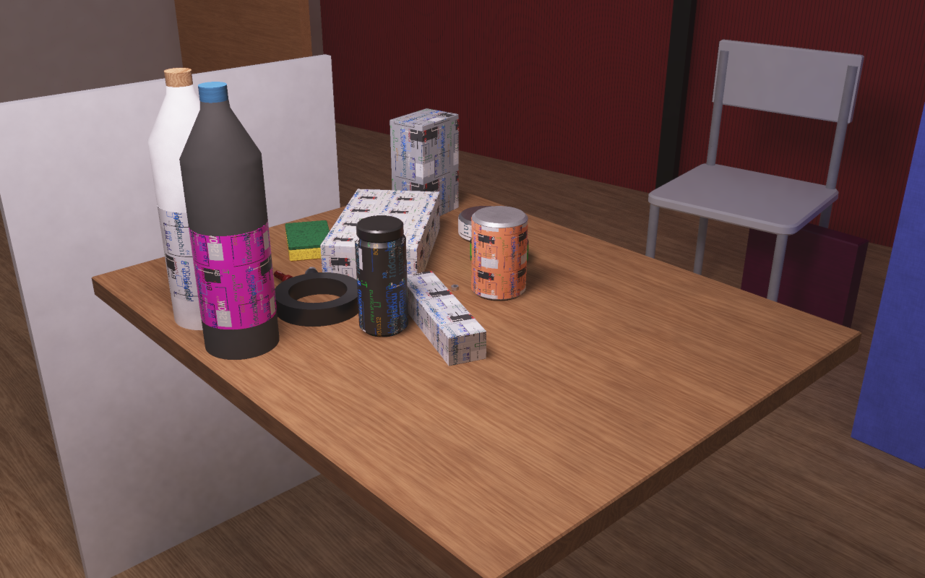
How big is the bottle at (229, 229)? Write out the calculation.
True size ~ 31.7 cm
Endpoints: (210, 81), (247, 358)
Apparent size = sqrt((247 - 210)**2 + (358 - 81)**2) = 279 px
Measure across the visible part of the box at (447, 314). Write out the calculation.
True size ~ 5.7 cm
Endpoints: (424, 333), (461, 304)
Apparent size = sqrt((461 - 424)**2 + (333 - 304)**2) = 47 px
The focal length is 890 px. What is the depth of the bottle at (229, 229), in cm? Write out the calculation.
Depth = focal length * true size / apparent size = 890 * 31.7 / 279 = 101.1 cm
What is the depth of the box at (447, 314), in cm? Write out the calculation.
Depth = focal length * true size / apparent size = 890 * 5.7 / 47 = 107.9 cm
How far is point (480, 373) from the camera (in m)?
1.01
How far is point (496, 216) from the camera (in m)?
1.16
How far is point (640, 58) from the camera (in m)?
3.84
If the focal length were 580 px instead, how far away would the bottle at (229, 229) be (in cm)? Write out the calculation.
Depth = focal length * true size / apparent size = 580 * 31.7 / 279 = 65.9 cm
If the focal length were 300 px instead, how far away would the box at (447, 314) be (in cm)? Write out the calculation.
Depth = focal length * true size / apparent size = 300 * 5.7 / 47 = 36.4 cm
